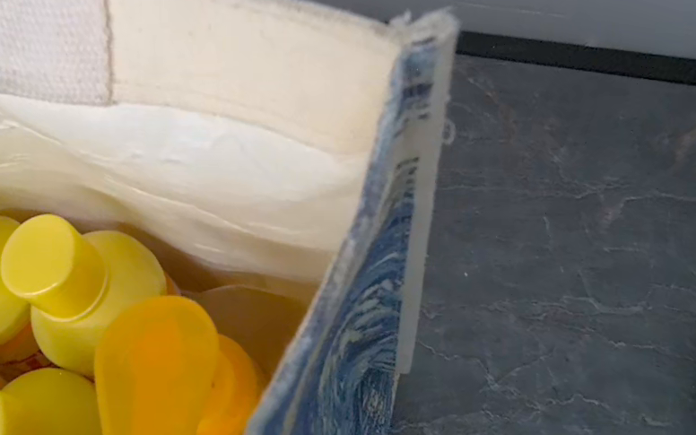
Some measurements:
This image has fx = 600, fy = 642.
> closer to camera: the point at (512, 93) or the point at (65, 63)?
point at (65, 63)
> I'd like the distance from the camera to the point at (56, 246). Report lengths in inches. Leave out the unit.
7.0
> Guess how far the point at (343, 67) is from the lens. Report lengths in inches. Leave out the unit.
5.6
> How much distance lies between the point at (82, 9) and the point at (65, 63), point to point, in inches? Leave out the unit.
0.6
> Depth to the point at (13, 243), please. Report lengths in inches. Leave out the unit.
7.1
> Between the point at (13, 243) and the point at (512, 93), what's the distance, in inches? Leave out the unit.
15.2
